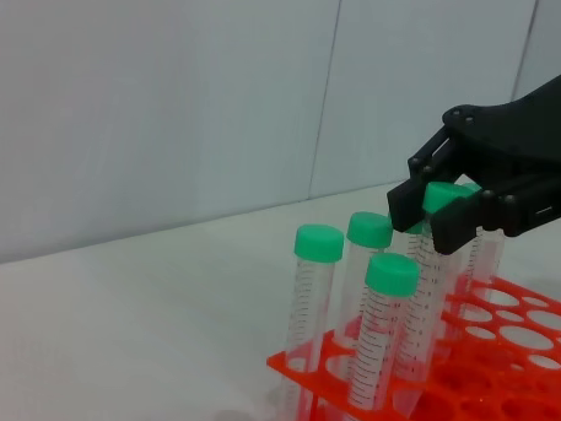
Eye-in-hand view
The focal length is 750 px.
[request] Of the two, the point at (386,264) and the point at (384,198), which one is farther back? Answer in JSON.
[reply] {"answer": "point at (384,198)"}
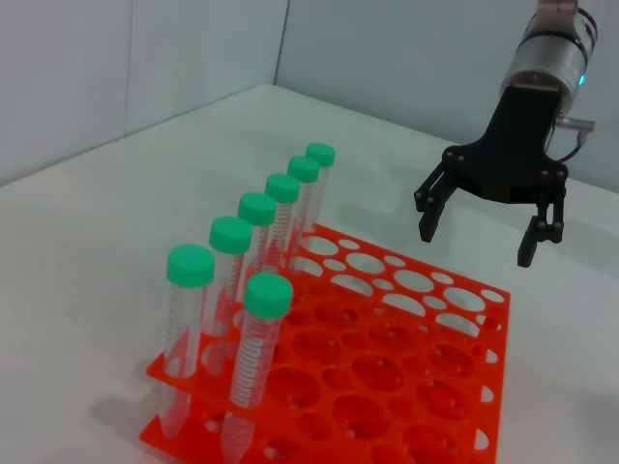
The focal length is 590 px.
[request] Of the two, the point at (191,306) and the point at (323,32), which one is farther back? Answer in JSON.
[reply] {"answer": "point at (323,32)"}
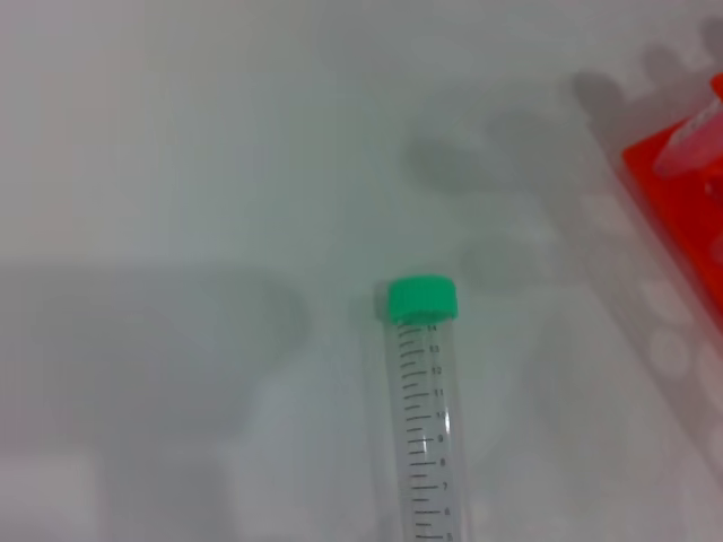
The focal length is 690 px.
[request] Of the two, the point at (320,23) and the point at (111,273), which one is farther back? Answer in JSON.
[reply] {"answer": "point at (320,23)"}
